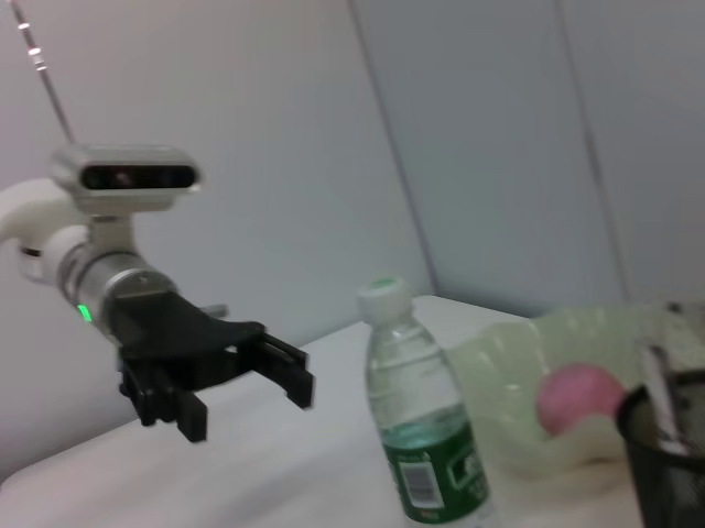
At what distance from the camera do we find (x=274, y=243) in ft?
3.003

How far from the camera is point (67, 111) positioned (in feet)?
2.617

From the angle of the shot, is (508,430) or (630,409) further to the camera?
(508,430)

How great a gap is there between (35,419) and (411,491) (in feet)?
1.942

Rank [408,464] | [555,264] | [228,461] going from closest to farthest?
[408,464] < [228,461] < [555,264]

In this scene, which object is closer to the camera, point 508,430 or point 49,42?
point 508,430

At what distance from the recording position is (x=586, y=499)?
1.463 ft

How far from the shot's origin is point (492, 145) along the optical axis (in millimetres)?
753

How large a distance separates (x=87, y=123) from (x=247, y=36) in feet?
0.744

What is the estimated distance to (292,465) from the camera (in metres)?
0.606

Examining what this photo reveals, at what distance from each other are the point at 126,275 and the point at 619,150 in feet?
1.393

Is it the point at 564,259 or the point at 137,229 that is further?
the point at 137,229

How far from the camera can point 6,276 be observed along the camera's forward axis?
793 mm

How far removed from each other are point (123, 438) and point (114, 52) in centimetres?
46.1

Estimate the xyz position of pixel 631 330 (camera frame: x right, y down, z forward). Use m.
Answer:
(0.231, 0.055, 0.571)

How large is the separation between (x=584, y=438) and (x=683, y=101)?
0.885 feet

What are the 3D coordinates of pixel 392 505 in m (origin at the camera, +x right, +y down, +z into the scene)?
(0.025, 0.180, 0.503)

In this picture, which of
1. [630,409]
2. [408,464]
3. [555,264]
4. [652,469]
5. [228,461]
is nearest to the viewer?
[652,469]

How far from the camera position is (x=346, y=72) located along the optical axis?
3.019 feet

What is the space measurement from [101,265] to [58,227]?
0.239ft

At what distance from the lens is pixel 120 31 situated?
80.4 centimetres

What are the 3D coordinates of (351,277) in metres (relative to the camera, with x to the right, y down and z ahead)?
(-0.012, 0.017, 0.965)

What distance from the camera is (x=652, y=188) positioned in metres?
0.574
